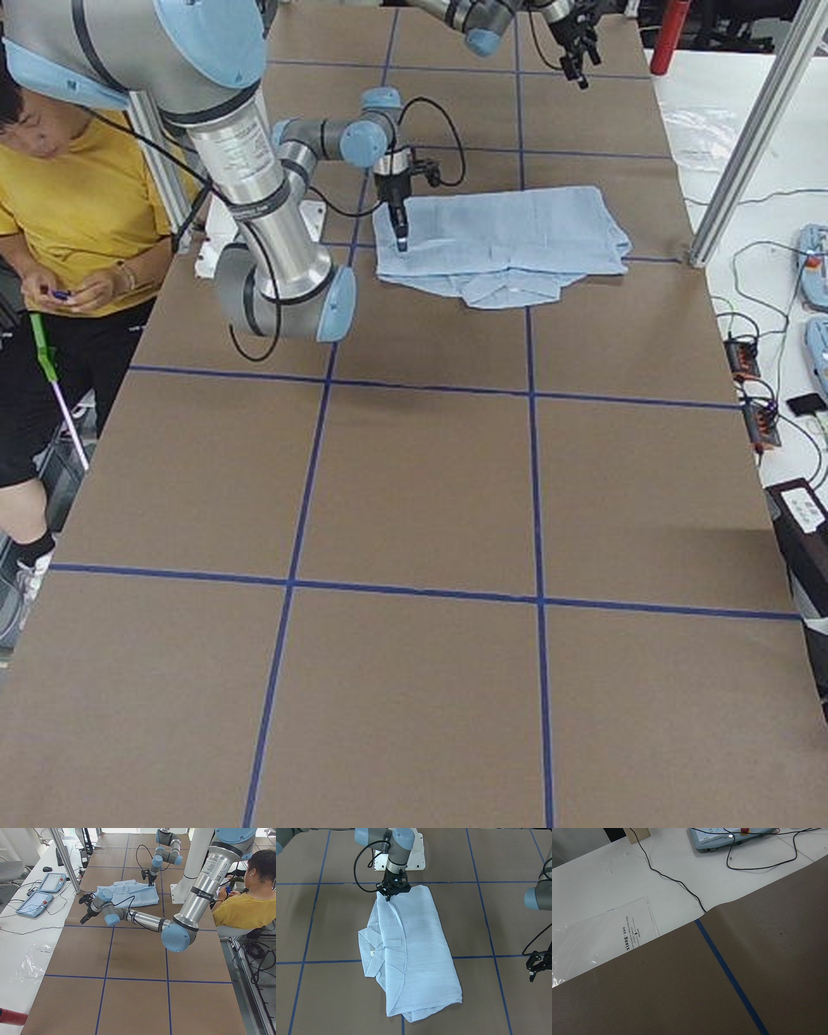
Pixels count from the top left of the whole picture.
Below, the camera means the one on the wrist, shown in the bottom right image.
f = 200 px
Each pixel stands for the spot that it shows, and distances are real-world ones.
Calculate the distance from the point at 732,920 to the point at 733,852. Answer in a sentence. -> From the point at 732,920 to the point at 733,852 it is 382 millimetres.
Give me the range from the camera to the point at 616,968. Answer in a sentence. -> The point at 616,968 sits 398 millimetres from the camera.
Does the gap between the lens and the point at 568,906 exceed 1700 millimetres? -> Nope.
